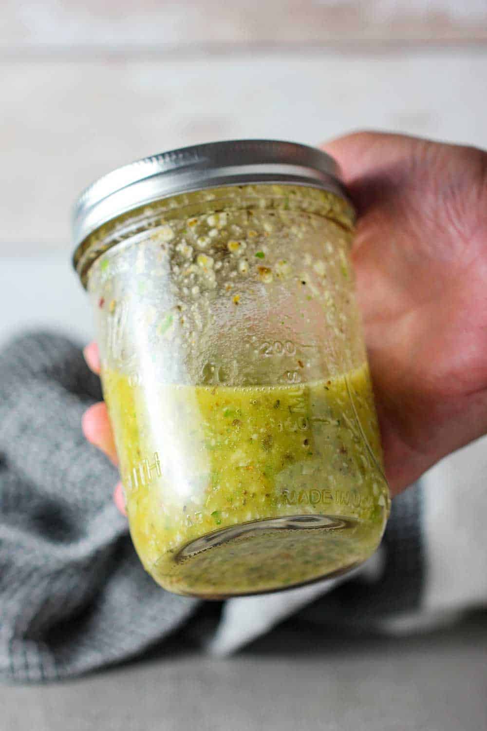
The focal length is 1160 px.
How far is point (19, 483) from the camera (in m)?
0.464
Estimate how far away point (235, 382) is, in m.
0.284
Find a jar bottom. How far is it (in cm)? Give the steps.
Pixel: (269, 556)
Edge pixels: (155, 576), (380, 534)
Size in the image = sqrt((380 - 155)^2 + (576 - 534)^2) = 229 px
Real size: about 6.1 cm
Depth = focal length * real size / size in the image = 1160 * 6.1 / 229 = 30.9 cm
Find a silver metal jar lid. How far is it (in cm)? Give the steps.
Pixel: (200, 177)
Edge pixels: (77, 201), (327, 155)
Size in the image = sqrt((327 - 77)^2 + (201 - 155)^2) = 254 px
Real size: about 6.4 cm
Depth = focal length * real size / size in the image = 1160 * 6.4 / 254 = 29.2 cm
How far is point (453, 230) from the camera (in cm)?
35.0
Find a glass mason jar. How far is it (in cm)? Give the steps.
Pixel: (235, 367)
Edge pixels: (198, 147), (271, 590)
Size in the image = sqrt((271 - 198)^2 + (590 - 147)^2) = 449 px
Real size: about 11.3 cm
Depth = focal length * real size / size in the image = 1160 * 11.3 / 449 = 29.2 cm
